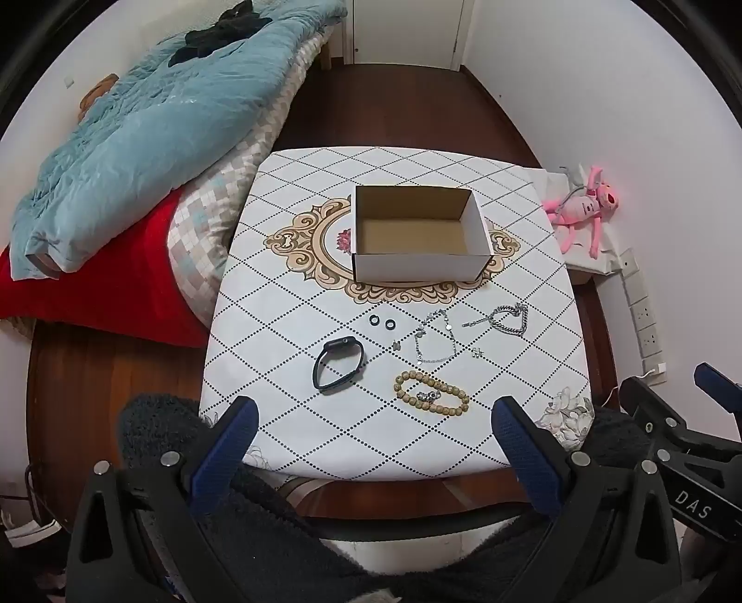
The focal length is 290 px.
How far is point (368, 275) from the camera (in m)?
0.379
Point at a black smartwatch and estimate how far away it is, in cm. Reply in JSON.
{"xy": [346, 342], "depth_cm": 33.8}
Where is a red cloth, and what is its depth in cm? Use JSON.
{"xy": [127, 304], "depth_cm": 44.4}
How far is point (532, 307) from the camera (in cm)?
39.1
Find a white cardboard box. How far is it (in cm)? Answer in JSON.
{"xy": [408, 233], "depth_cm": 42.6}
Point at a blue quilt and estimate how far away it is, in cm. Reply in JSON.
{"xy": [166, 122], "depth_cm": 32.7}
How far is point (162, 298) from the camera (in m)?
0.425
